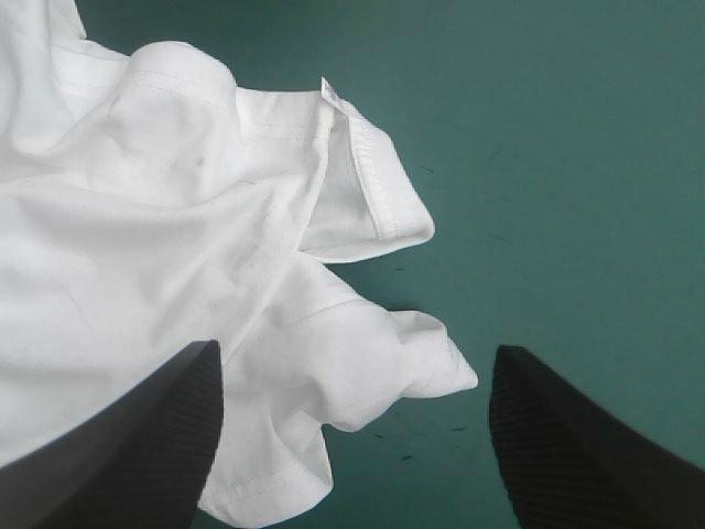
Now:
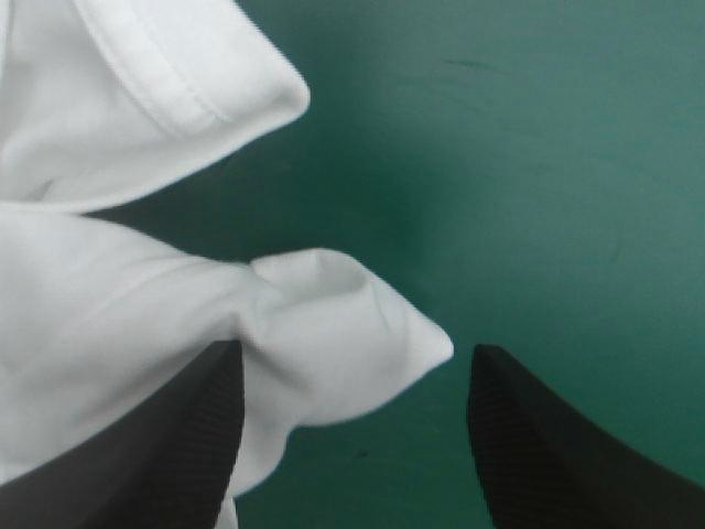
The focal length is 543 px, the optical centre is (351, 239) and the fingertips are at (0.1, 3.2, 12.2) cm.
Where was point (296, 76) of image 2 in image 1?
[432, 224]
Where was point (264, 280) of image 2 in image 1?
[393, 318]
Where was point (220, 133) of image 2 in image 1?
[392, 241]
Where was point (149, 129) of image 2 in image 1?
[372, 232]
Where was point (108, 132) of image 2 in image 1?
[356, 230]
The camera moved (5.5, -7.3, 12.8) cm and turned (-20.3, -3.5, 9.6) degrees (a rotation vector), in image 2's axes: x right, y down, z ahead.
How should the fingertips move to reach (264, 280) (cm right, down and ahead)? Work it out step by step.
Same point in image 1: (393, 318)
Lens distortion: small
Without the rotation = (393, 318) rotated by (20.3, 3.5, -9.6) degrees = (424, 113)
Parallax in y = 113 − 280 = -167 px
Pixels from centre = 113 − 239 = -126 px
Depth = (focal length × move down − pixels from centre × move ahead) ÷ parallax = (543 × (-7.3) − (-126) × 12.8) ÷ (-167) = (-3963.9 − (-1612.8)) ÷ (-167) = -2351.1 ÷ (-167) = 14.1 cm
Right of the camera = (x − centre x) × depth ÷ focal length = (264 − 351) × 14.1 ÷ 543 = -2.3 cm
Down from the camera = (y − centre y) × depth ÷ focal length = (280 − 239) × 14.1 ÷ 543 = 1.1 cm
From the fingertips = (right, down, depth) − fingertips = (-2.3, 1.1, 14.1) − (0.1, 3.2, 12.2) = (-2.4, -2.1, 1.9) cm
If I closed now, would that point be between the fingertips? no
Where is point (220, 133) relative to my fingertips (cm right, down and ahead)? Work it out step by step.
Same point in image 1: (392, 241)
Lens distortion: small
Without the rotation = (392, 241) rotated by (20.3, 3.5, -9.6) degrees = (412, 30)
Parallax in x = 412 − 220 = 192 px
Pixels from centre = 412 − 351 = 61 px
Depth = (focal length × move right − pixels from centre × move ahead) ÷ parallax = (543 × 5.5 − 61 × 12.8) ÷ 192 = (2986.5 − 780.8) ÷ 192 = 2205.7 ÷ 192 = 11.5 cm
Right of the camera = (x − centre x) × depth ÷ focal length = (220 − 351) × 11.5 ÷ 543 = -2.8 cm
Down from the camera = (y − centre y) × depth ÷ focal length = (133 − 239) × 11.5 ÷ 543 = -2.2 cm
From the fingertips = (right, down, depth) − fingertips = (-2.8, -2.2, 11.5) − (0.1, 3.2, 12.2) = (-2.9, -5.4, -0.7) cm
If I closed now, would that point be between the fingertips? no
